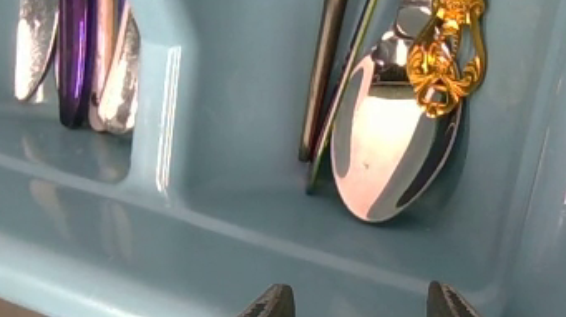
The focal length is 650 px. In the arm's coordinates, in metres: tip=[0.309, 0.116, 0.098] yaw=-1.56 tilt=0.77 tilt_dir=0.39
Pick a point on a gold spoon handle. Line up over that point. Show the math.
Gold spoon handle: pixel (440, 83)
Where the gripper would land: (427, 243)
Offset right in the picture ≈ 0.002 m
Offset up in the picture ≈ 0.050 m
Picture right, in the arm's axes = (cos(yaw), sin(yaw)) = (cos(-1.56), sin(-1.56)) = (0.011, -1.000)
Picture up, in the arm's axes = (-sin(yaw), cos(yaw)) = (1.000, 0.011)
Move = offset right × picture right + offset up × picture up = 0.002 × (0.011, -1.000) + 0.050 × (1.000, 0.011) = (0.050, -0.001) m
New position = tip + move = (0.309, 0.116) + (0.050, -0.001) = (0.359, 0.115) m
Length of the move = √(0.050² + (-0.001)²) = 0.050 m
Lined up already (within 0.02 m)? 0.050 ≥ 0.02, so no
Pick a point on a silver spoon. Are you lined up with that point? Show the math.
Silver spoon: pixel (389, 150)
Where the gripper would land: (427, 243)
Offset right in the picture ≈ -0.013 m
Offset up in the picture ≈ 0.029 m
Picture right, in the arm's axes = (cos(yaw), sin(yaw)) = (cos(-1.56), sin(-1.56)) = (0.011, -1.000)
Picture up, in the arm's axes = (-sin(yaw), cos(yaw)) = (1.000, 0.011)
Move = offset right × picture right + offset up × picture up = -0.013 × (0.011, -1.000) + 0.029 × (1.000, 0.011) = (0.029, 0.013) m
New position = tip + move = (0.309, 0.116) + (0.029, 0.013) = (0.338, 0.129) m
Length of the move = √(0.029² + 0.013²) = 0.032 m
Lined up (within 0.02 m)? 0.032 ≥ 0.02, so no
